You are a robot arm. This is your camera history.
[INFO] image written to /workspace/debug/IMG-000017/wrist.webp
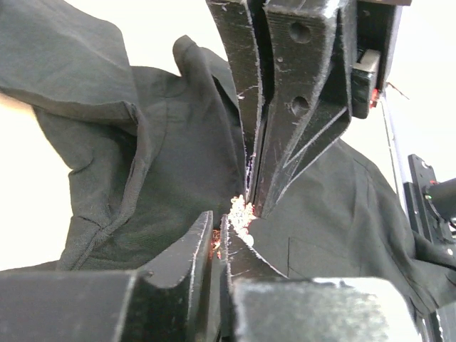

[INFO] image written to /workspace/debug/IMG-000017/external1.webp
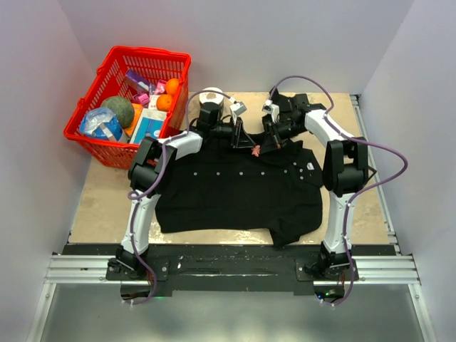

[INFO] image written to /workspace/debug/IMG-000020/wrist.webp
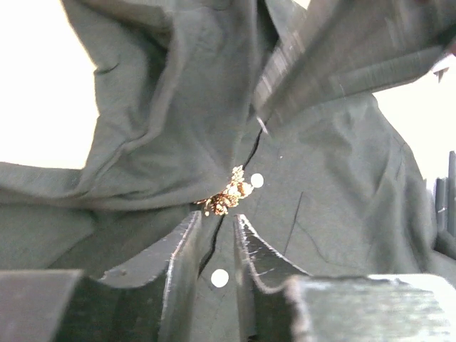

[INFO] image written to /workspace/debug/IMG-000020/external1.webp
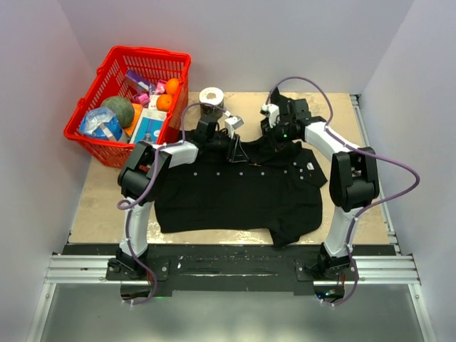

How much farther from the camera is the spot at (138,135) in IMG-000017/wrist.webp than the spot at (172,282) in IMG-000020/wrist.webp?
15.6 centimeters
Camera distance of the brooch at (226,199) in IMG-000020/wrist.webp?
~19.4 centimeters
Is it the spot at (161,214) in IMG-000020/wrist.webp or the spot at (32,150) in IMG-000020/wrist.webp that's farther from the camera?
the spot at (161,214) in IMG-000020/wrist.webp
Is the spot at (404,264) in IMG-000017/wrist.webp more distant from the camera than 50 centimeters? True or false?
false
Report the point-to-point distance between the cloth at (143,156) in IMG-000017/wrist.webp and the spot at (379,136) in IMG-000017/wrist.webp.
~43.7 centimeters
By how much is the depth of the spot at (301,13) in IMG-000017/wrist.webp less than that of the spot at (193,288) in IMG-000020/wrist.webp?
4.1 centimeters
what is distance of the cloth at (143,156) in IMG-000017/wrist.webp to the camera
~23.1 centimeters
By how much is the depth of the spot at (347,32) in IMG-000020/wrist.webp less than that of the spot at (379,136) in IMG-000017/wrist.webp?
39.9 centimeters
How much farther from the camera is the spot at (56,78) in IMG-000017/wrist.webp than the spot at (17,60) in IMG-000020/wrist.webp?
6.4 centimeters
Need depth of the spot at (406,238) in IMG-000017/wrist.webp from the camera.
~35.2 centimeters
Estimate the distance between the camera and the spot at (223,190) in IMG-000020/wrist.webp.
~19.2 centimeters
